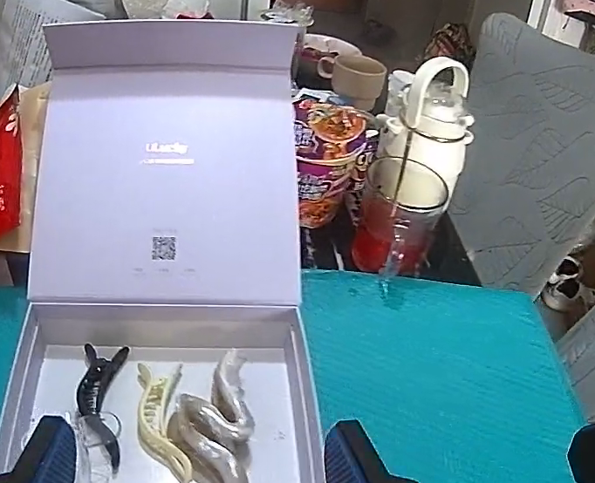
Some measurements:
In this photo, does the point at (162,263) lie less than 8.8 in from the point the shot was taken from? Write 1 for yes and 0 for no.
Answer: 0
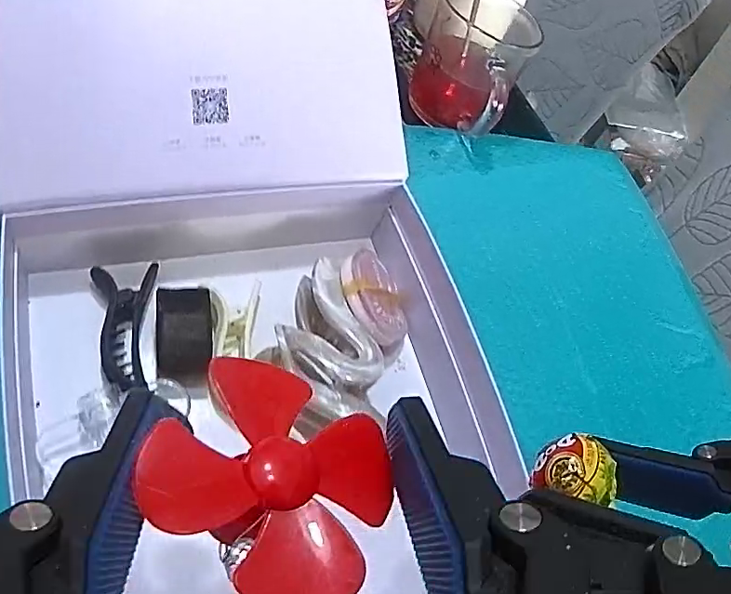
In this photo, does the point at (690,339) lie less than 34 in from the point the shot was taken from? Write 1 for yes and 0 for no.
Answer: 1
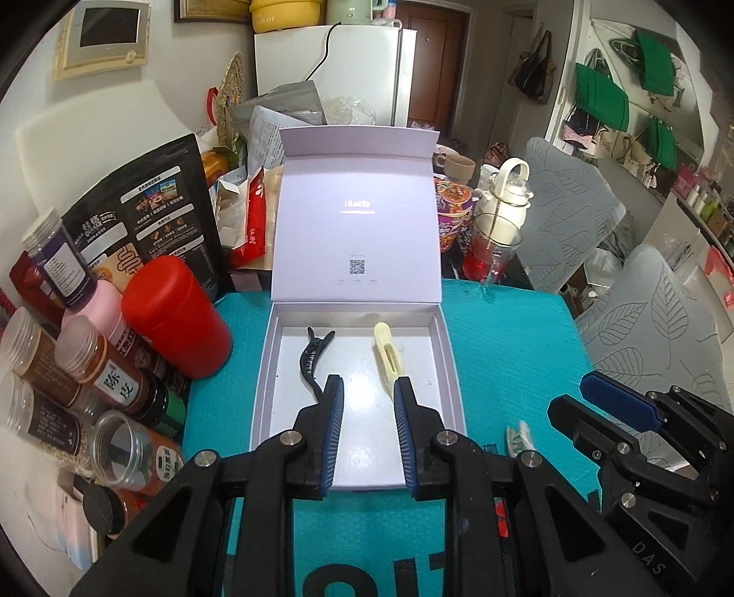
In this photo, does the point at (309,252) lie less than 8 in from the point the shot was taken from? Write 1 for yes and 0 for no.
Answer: 0
